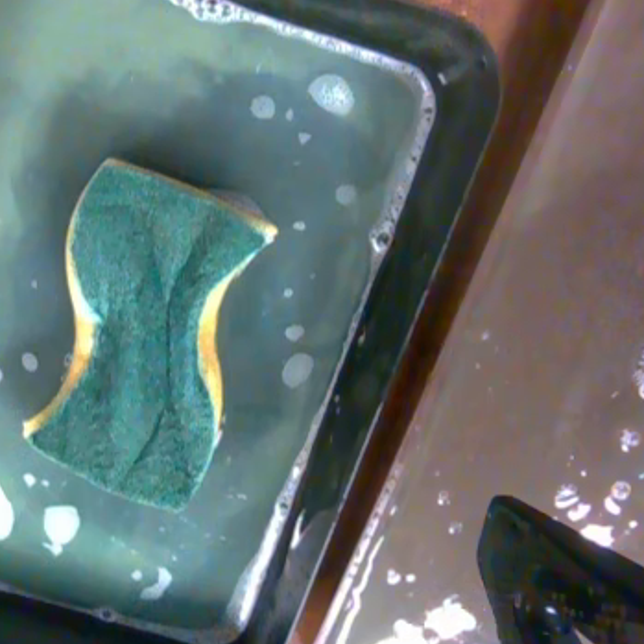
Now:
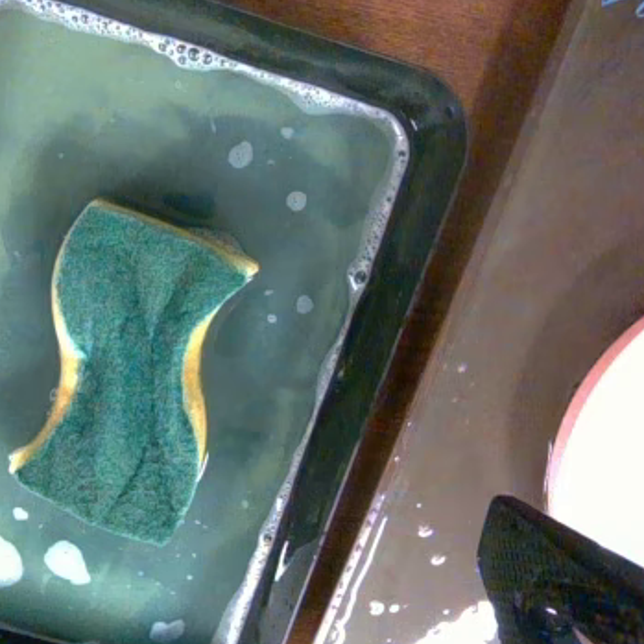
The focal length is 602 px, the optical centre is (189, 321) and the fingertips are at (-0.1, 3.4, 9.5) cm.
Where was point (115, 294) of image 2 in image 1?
[131, 255]
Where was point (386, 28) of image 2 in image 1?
out of view
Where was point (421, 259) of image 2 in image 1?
[448, 218]
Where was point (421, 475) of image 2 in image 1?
[442, 444]
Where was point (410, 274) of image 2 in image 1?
[436, 234]
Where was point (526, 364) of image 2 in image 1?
[554, 330]
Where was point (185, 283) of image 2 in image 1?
[203, 244]
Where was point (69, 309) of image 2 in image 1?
[84, 271]
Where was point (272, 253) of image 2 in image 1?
[292, 215]
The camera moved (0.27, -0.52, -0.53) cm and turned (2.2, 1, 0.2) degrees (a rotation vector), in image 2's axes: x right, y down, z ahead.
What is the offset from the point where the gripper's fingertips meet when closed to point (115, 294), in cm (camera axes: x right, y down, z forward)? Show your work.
Match in image 1: (131, 255)
Lens distortion: small
With the camera's turn undone = (131, 255) rotated by (-2.2, -1, -0.2) degrees = (120, 278)
Parallax in y = 278 - 294 = -16 px
Pixels from centre = 278 - 321 = -43 px
Depth = (focal length × move down - pixels from centre × move ahead) / parallax = (602 × (-0.52) - (-43) × (-0.53)) / (-16) = (-313.04 - 22.79) / (-16) = -335.83 / (-16) = 21.0 cm
Right of the camera = (x - centre x) × depth / focal length = (115 - 189) × 21.0 / 602 = -2.6 cm
Down from the camera = (y - centre y) × depth / focal length = (294 - 321) × 21.0 / 602 = -0.9 cm
From the fingertips = (right, down, depth) - fingertips = (-2.6, -0.9, 21.0) - (-0.1, 3.4, 9.5) = (-2.5, -4.3, 11.5) cm
Is that point where the fingertips would close? no
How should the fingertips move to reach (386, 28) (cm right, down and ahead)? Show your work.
Match in image 1: out of view, so can't triangulate
Depth by eye ≈ 23.1 cm
Right of the camera ≈ 7.6 cm
Down from the camera ≈ -11.4 cm
From the fingertips = (right, down, depth) - fingertips = (7.6, -11.4, 23.1) - (-0.1, 3.4, 9.5) = (7.7, -14.8, 13.6) cm
Is that point where the fingertips would close? no
